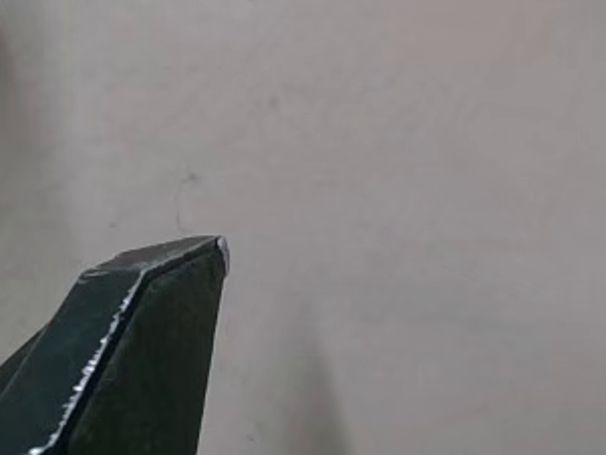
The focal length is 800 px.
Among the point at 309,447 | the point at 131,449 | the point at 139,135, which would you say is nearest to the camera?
the point at 131,449

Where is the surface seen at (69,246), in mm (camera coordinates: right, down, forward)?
(-42, 3, 153)

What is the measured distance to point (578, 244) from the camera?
0.507 feet

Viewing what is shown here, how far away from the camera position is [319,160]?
0.164 metres

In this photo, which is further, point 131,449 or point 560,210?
point 560,210

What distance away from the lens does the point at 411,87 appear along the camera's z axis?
0.174m

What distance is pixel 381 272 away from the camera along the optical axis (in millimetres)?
151

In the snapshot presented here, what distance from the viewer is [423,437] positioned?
13.5cm

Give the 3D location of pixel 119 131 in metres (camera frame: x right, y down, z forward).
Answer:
(-0.036, -0.019, 0.166)

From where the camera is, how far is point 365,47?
7.07 inches

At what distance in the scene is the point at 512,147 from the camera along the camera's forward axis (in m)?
0.166

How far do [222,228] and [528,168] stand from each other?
0.064 m

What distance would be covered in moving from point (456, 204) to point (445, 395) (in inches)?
1.60

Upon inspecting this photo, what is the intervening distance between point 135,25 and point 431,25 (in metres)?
0.066

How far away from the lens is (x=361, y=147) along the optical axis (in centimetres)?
16.5

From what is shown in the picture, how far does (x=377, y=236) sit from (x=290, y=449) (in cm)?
4.4

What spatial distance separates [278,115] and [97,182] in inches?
1.51

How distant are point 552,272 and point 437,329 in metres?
0.027

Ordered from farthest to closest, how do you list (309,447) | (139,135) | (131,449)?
(139,135), (309,447), (131,449)

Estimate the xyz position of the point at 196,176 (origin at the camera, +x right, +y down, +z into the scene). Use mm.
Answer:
(-20, -10, 161)

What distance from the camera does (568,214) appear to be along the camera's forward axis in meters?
0.158

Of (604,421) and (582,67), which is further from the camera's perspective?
(582,67)

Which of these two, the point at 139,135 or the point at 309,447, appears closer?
the point at 309,447
